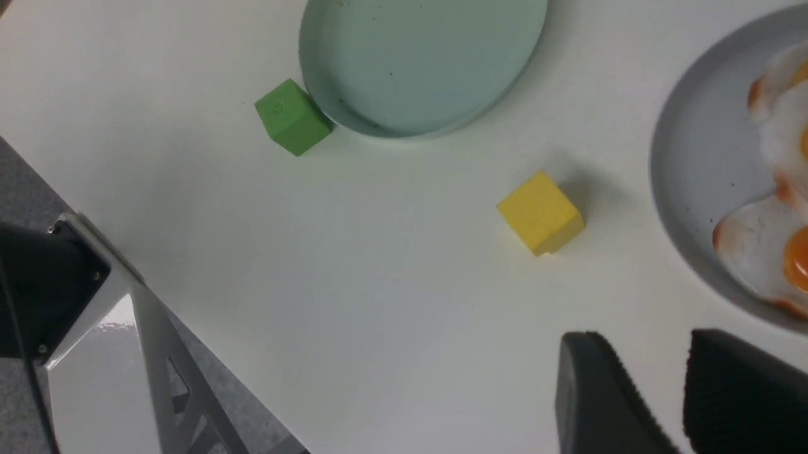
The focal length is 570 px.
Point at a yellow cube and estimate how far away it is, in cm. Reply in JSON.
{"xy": [540, 213], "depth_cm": 32.4}
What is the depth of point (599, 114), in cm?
36.1
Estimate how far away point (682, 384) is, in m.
0.315
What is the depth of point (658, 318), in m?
0.321
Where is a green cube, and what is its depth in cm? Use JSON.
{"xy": [295, 122], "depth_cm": 40.3}
